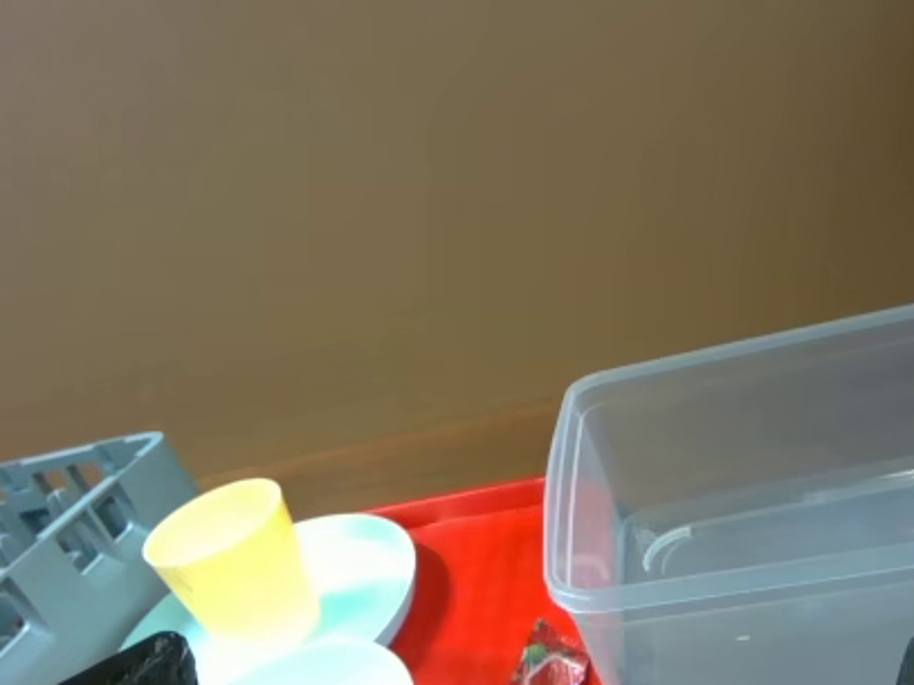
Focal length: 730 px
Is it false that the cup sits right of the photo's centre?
yes

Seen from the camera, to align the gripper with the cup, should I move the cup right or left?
right

